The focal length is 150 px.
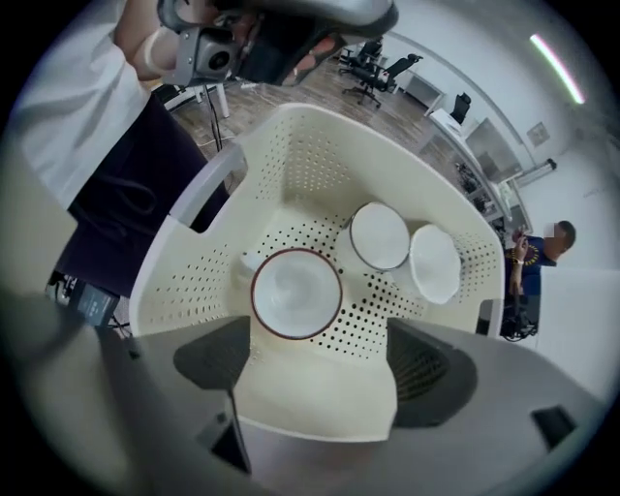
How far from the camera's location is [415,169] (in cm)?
12.5

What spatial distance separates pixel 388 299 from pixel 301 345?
15.6cm

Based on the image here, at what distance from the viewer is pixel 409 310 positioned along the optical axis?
8.74 inches

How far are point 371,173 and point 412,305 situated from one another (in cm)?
23.0

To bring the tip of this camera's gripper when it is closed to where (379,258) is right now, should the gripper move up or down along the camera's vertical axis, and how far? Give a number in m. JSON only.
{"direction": "up", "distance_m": 0.041}

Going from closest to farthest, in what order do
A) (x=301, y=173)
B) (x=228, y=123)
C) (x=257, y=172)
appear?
(x=257, y=172) → (x=301, y=173) → (x=228, y=123)

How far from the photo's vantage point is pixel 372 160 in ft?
0.460

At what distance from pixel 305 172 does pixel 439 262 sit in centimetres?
23.7

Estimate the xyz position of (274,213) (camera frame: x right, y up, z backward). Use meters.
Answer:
(-0.067, 0.052, -0.221)

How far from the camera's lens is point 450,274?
171 millimetres

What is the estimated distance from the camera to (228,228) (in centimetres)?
12.7

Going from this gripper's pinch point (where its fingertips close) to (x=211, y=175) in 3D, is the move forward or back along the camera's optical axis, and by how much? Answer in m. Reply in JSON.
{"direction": "back", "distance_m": 0.028}

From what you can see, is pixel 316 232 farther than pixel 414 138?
No

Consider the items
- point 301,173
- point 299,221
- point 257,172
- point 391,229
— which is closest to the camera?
point 257,172

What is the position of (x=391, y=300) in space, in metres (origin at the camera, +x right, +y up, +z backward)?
(0.125, -0.091, -0.221)

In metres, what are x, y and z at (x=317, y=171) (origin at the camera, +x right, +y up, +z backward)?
(0.000, 0.099, -0.181)

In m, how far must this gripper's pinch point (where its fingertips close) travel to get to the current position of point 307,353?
0.128

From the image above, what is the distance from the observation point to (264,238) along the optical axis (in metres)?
0.213

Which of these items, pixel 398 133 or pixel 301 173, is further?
pixel 398 133

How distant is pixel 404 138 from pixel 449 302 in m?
2.556

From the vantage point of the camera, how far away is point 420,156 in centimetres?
161.8

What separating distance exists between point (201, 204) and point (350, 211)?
19.6cm

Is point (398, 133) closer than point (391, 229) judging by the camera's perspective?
No

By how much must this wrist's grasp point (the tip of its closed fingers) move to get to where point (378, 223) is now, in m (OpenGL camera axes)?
(0.076, 0.079, -0.049)

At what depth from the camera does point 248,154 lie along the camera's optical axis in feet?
0.334

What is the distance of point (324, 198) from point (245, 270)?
0.518 ft

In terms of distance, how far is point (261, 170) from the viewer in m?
0.132
